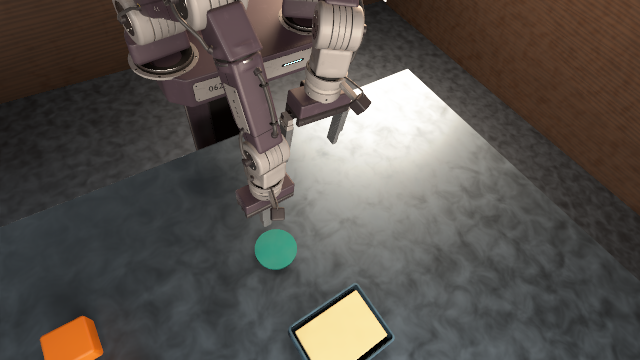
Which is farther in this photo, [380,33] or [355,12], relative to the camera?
[380,33]

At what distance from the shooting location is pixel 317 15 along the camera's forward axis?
481mm

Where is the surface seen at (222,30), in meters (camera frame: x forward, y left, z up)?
(0.446, 0.126, 0.193)

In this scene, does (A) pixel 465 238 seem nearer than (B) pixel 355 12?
No

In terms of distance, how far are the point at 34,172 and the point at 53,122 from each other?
341mm

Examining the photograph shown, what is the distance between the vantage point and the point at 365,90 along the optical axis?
3.860 feet

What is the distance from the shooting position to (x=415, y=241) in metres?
0.884

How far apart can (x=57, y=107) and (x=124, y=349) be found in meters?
1.904

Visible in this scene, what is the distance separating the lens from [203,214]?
2.791ft

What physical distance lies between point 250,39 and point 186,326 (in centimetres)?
57.7

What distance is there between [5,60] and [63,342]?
6.323ft

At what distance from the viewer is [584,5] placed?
1.905 m

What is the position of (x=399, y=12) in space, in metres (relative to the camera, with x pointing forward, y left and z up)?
(2.996, -0.690, 1.454)

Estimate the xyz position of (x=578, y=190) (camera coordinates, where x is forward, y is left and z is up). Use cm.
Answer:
(215.7, -161.6, -6.6)

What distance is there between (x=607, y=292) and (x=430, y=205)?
48.1 centimetres

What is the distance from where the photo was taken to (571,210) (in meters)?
2.063

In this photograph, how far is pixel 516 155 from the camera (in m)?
2.256

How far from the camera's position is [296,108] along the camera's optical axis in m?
0.580

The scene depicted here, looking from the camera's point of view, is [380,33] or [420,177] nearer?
[420,177]

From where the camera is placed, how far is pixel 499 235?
0.926 m

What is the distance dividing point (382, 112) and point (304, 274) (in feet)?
1.965

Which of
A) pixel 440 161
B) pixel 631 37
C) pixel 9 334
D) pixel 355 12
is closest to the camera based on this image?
pixel 355 12

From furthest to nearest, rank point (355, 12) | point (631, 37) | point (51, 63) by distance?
point (51, 63) > point (631, 37) > point (355, 12)
